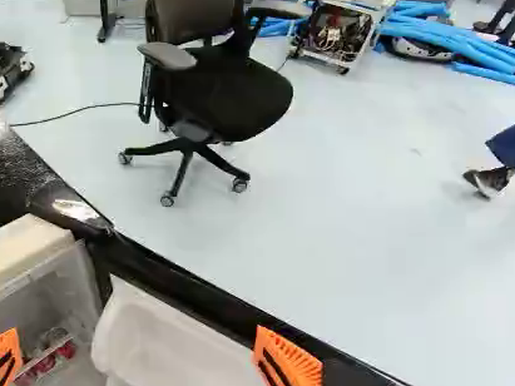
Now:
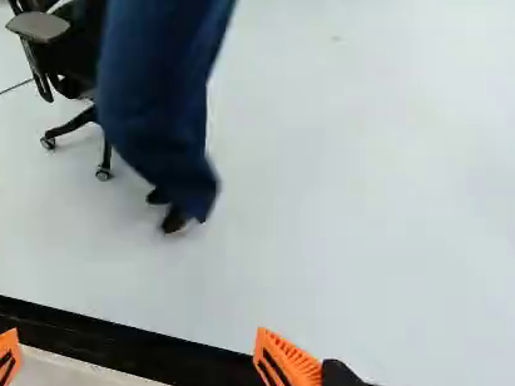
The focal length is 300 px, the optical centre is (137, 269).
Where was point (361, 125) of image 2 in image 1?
[424, 233]
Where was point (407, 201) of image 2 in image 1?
[458, 317]
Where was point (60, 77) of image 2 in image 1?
[165, 104]
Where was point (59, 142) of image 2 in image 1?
[135, 160]
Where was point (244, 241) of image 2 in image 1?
[288, 303]
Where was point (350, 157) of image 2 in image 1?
[408, 258]
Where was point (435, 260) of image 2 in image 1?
[476, 382]
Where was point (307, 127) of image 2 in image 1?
[372, 218]
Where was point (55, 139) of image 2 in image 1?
[133, 157]
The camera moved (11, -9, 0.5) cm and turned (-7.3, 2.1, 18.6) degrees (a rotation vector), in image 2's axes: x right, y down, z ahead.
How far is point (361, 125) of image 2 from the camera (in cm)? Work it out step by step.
Match in image 1: (424, 233)
Lens distortion: too large to triangulate
Depth by eye ≈ 131.3 cm
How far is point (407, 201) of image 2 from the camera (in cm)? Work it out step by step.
Match in image 1: (458, 317)
Lens distortion: too large to triangulate
Depth by eye ≈ 113.2 cm
